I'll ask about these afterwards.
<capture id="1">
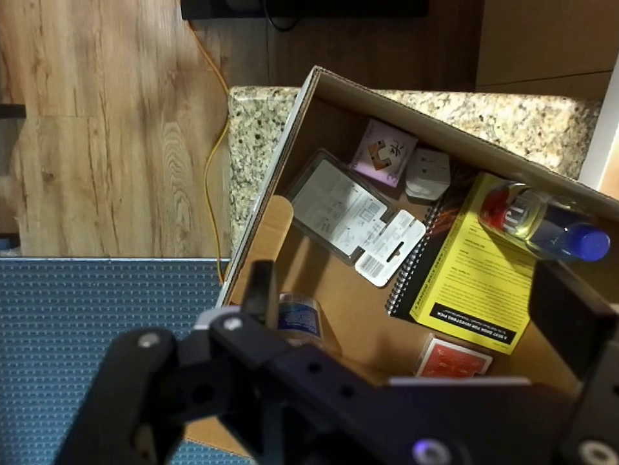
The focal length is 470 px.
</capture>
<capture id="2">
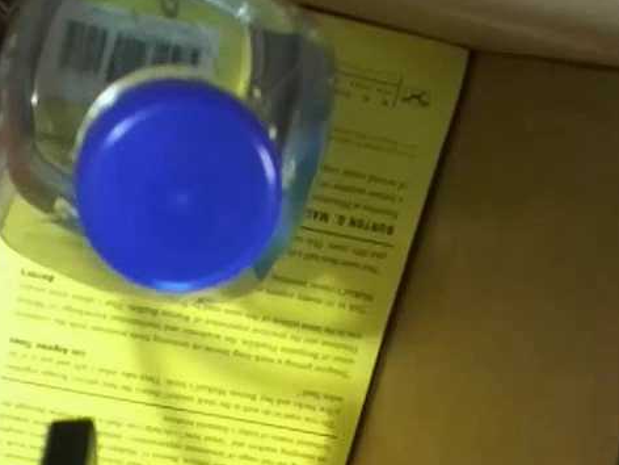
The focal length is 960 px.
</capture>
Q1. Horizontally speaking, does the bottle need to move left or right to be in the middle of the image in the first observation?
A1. left

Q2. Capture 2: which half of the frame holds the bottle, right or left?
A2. left

